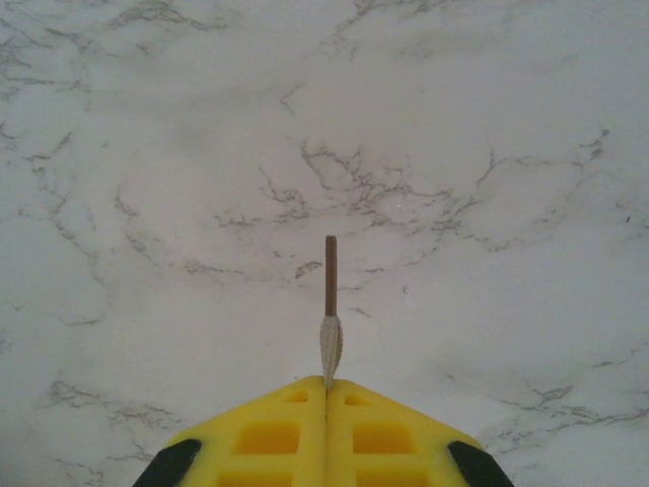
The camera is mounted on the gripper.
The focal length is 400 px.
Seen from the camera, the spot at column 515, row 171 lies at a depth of 7.6 inches.
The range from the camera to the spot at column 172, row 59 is 8.3 inches.
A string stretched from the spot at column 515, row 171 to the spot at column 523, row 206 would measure 0.7 inches.
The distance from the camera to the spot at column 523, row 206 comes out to 7.5 inches.
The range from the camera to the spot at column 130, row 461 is 7.9 inches.
